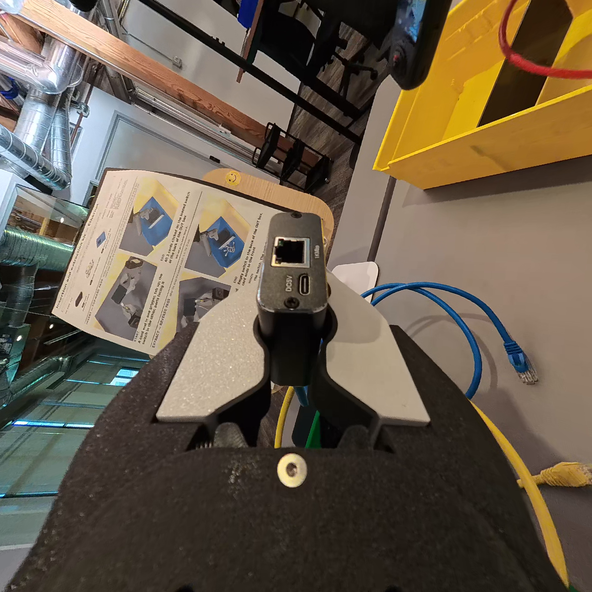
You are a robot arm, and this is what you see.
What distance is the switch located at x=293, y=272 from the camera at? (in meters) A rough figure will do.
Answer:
0.09 meters
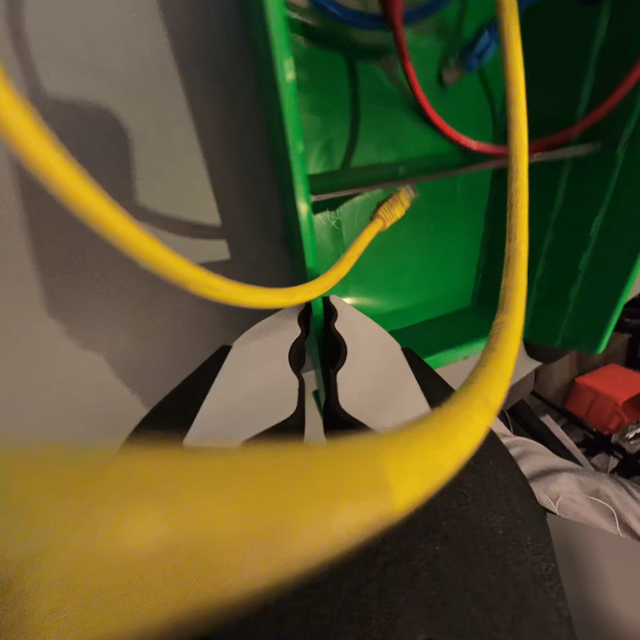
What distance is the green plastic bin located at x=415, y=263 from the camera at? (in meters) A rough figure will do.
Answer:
0.23 meters
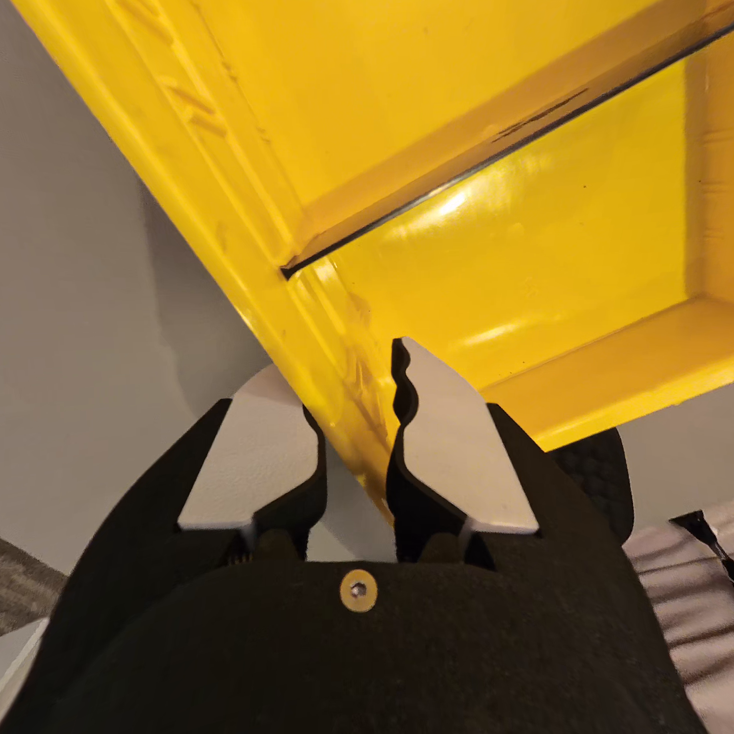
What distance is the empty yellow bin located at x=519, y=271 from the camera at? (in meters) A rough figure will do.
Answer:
0.18 meters
